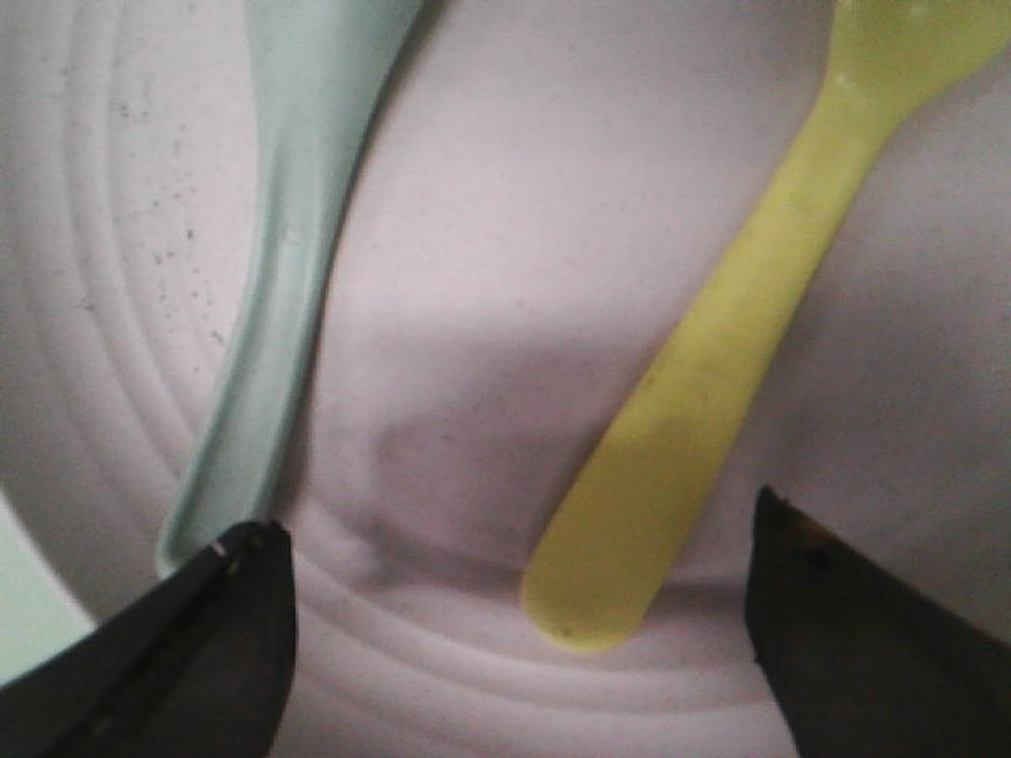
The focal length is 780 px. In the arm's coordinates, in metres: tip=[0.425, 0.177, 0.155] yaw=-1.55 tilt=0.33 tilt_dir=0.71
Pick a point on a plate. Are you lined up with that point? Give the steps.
Plate: pixel (571, 157)
Where the gripper would land: (544, 529)
Offset right in the image ≈ 0.005 m
Offset up in the image ≈ 0.064 m
Image right, in the arm's axes = (cos(yaw), sin(yaw)) = (cos(-1.55), sin(-1.55)) = (0.021, -1.000)
Image up, in the arm's axes = (-sin(yaw), cos(yaw)) = (1.000, 0.021)
Move = offset right * image right + offset up * image up = 0.005 * (0.021, -1.000) + 0.064 * (1.000, 0.021) = (0.064, -0.004) m
New position = tip + move = (0.425, 0.177) + (0.064, -0.004) = (0.489, 0.173) m
Distance to move = sqrt(0.064^2 + (-0.004)^2) = 0.064 m
Lined up (within 0.02 m)? 0.064 >= 0.02, so no
